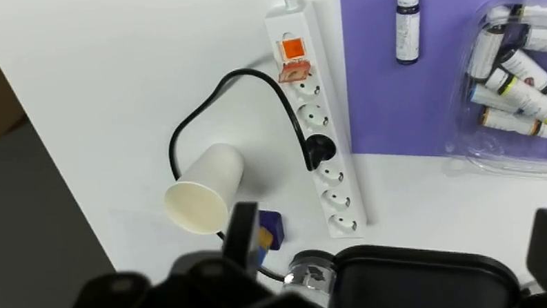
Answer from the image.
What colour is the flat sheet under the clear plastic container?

Purple

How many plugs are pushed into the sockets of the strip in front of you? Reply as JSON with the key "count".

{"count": 1}

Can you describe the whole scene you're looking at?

I'm looking down at a white table with a power strip across it, a black cable plugged into the strip, and a pale cup lying on its side. On the right is a purple sheet with a small cylinder on it and a clear plastic container of similar cylinders. Dark gripper parts show along the bottom edge.

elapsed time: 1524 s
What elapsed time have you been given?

1524 s

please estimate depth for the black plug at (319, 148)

624 millimetres, roughly.

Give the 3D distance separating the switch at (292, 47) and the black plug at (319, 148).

Looks like 131 millimetres.

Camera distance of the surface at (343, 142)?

Estimated at 644 millimetres.

